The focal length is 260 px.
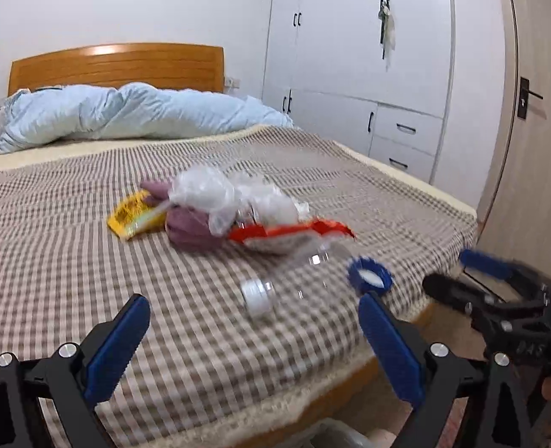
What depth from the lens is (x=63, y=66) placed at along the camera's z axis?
113.5cm

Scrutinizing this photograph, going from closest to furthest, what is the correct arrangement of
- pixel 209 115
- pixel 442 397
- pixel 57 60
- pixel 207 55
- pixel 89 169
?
1. pixel 442 397
2. pixel 89 169
3. pixel 209 115
4. pixel 57 60
5. pixel 207 55

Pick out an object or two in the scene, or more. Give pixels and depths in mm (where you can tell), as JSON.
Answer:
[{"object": "clear plastic bottle", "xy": [293, 280]}, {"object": "red wrapper", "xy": [289, 233], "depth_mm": 277}, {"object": "yellow packet", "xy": [127, 214], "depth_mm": 298}, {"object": "checked bedspread", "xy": [43, 258], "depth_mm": 208}, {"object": "door", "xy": [544, 84]}, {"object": "wooden headboard", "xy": [115, 63], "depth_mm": 1378}]

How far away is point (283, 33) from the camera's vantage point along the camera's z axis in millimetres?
1832

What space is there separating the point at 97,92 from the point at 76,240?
3.229 feet

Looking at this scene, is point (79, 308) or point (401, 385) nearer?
point (401, 385)

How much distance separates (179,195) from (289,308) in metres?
0.162

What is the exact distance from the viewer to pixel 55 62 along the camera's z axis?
1.079m

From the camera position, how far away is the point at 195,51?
5.558 ft

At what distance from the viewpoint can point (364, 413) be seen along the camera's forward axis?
1.697 ft

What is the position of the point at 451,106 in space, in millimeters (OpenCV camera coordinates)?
(890, -572, 985)

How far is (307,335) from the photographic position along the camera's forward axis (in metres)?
0.208

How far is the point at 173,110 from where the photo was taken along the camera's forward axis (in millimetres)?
869

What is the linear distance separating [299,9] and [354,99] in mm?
1019

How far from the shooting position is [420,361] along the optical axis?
6.5cm

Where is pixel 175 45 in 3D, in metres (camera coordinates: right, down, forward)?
(-0.751, -1.404, 1.578)

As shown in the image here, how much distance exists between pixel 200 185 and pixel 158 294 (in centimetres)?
12.0

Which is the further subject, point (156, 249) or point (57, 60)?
point (57, 60)
